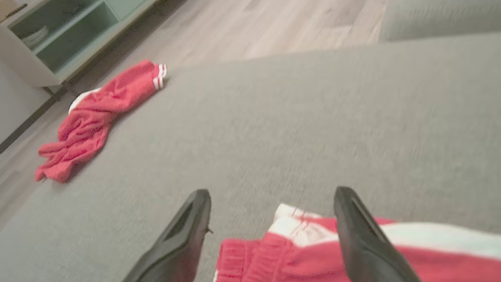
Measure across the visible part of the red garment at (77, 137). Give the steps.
True size ≈ 27.0 cm
Edges: (35, 180), (152, 63)
Size in the image = √((152 - 35)² + (180 - 63)²) = 165 px
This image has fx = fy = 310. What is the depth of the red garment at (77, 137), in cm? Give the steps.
Distance from the camera = focal length · true size / size in the image = 310 · 27.0 / 165 = 50.7 cm
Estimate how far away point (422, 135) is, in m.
0.22
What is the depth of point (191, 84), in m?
0.46
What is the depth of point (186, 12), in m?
2.05
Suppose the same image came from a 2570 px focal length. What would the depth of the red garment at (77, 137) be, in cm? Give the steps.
Distance from the camera = focal length · true size / size in the image = 2570 · 27.0 / 165 = 420.5 cm
